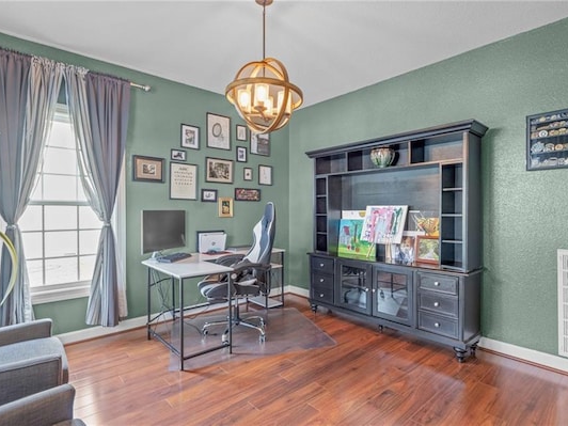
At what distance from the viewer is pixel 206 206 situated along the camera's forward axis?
4.06 m

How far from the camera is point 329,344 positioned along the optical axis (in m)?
3.04

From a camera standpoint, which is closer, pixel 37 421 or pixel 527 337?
pixel 37 421

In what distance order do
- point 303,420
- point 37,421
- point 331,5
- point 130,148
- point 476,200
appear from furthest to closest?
point 130,148 → point 476,200 → point 331,5 → point 303,420 → point 37,421

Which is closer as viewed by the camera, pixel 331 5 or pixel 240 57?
pixel 331 5

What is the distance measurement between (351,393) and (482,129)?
240 cm

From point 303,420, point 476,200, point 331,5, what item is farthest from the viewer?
point 476,200

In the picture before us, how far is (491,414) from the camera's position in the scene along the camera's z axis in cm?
197

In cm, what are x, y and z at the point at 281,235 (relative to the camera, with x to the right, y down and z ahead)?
(-3, 33, 489)

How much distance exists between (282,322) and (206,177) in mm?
1922

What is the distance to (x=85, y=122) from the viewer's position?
10.3 ft

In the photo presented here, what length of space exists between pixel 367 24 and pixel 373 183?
5.57 ft

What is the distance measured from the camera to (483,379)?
2.38m

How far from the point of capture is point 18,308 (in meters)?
2.78

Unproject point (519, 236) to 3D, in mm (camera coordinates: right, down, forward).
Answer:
(1991, 199, 2708)

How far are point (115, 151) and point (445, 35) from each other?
3.20 metres

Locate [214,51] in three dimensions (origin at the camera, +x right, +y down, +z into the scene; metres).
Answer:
(-0.65, -1.52, 3.14)

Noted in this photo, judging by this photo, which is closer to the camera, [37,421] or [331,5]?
[37,421]

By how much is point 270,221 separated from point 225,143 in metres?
1.47

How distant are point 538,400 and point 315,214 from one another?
2.66 metres

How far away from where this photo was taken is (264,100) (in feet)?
6.93

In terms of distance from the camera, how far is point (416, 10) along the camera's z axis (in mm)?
2434

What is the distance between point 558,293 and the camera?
8.04ft
